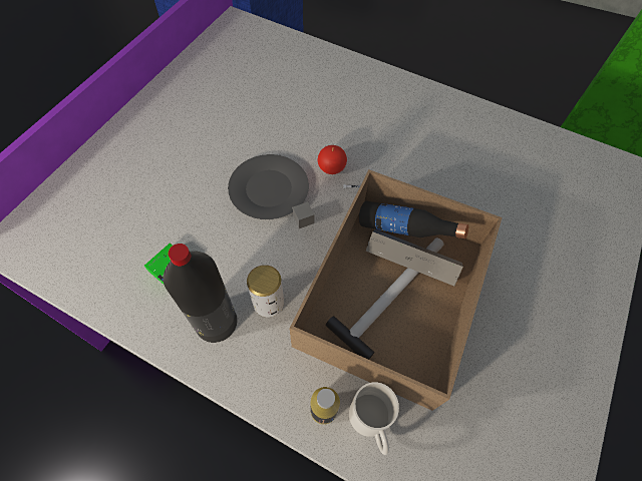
What's the range from the camera to the can at 266,291?
about 0.839m
What's the range from the camera to the box at 414,257?
about 0.967m
What's the range from the camera to the plate at 268,186?
about 1.103m
What's the range from the camera to pixel 190,289?
about 0.699m
